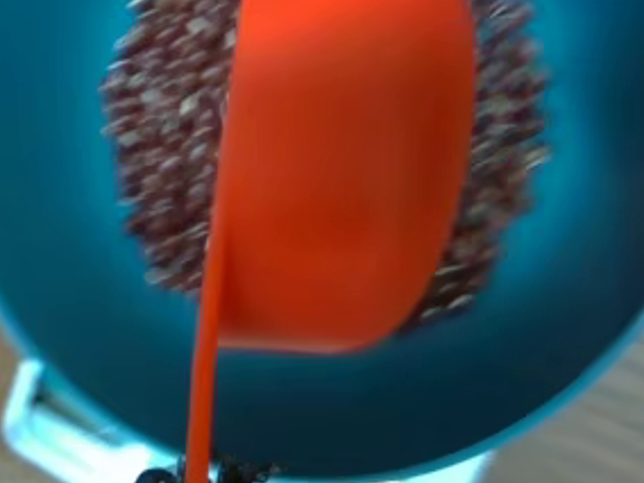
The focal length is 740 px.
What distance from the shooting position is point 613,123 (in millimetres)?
178

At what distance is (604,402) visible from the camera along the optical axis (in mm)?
242

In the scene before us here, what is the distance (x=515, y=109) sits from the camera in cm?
19.7

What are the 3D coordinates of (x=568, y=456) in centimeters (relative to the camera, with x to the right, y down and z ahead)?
(7.6, 6.8, 24.4)

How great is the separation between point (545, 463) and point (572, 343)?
10.3 cm

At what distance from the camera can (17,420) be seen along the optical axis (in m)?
0.26

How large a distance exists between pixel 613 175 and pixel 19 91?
0.480 ft

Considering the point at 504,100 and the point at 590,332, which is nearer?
the point at 590,332

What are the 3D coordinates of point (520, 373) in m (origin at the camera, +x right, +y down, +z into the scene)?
(0.041, 0.028, 0.165)

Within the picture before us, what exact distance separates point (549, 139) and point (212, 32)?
9.3cm

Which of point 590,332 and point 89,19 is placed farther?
point 89,19

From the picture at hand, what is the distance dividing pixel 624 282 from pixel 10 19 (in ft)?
0.50

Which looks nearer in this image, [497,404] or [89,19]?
[497,404]

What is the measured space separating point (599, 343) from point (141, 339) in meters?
0.11

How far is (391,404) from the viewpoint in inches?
7.08

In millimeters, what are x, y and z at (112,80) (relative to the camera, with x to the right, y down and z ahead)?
(-61, -47, 208)

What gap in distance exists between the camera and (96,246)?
0.665 ft

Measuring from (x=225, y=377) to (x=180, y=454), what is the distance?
39 millimetres

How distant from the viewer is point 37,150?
0.624 ft

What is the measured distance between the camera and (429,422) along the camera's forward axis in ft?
0.55

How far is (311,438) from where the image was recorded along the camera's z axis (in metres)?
0.17
